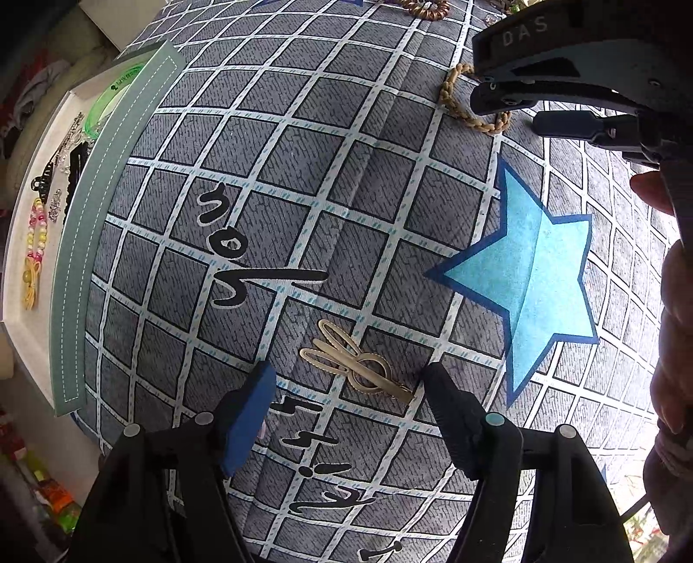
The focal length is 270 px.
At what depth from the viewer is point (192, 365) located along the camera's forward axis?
0.103 meters

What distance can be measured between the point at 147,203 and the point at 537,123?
0.231 m

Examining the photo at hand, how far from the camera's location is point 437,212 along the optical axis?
0.109 meters

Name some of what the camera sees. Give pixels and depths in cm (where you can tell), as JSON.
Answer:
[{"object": "green bangle", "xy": [108, 98]}, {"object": "blue star", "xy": [529, 277], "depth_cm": 10.5}, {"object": "white tray", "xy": [26, 332]}, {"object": "bracelet", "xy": [451, 103]}, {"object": "gold hair clip", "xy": [357, 366], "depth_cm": 10.5}]

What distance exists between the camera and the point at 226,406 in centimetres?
7.0

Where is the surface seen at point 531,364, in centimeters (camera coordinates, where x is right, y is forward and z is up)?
(8.8, 10.5, -3.3)

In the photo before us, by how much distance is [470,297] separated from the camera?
0.106m

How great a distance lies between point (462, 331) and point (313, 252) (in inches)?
2.76

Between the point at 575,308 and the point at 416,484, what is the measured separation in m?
0.124

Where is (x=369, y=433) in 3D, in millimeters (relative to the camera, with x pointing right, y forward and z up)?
(8, 103, -59)

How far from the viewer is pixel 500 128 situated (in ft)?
0.351

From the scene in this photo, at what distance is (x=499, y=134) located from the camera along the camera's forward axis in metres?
0.108

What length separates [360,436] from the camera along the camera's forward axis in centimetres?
10.3

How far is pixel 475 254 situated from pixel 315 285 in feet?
0.230

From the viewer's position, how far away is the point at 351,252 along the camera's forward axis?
10.7 centimetres
